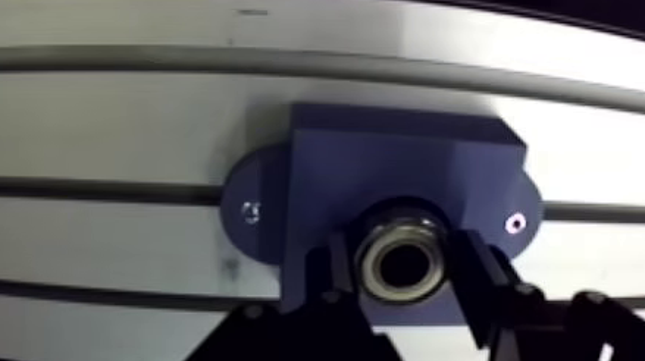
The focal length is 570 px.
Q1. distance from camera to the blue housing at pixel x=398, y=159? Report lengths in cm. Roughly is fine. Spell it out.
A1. seventeen centimetres

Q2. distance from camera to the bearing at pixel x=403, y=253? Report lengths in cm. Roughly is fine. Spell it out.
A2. eighteen centimetres

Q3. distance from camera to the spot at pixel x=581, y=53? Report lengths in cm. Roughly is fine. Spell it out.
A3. eighteen centimetres

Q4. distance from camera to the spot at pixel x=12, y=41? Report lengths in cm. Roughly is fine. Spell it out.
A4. seventeen centimetres

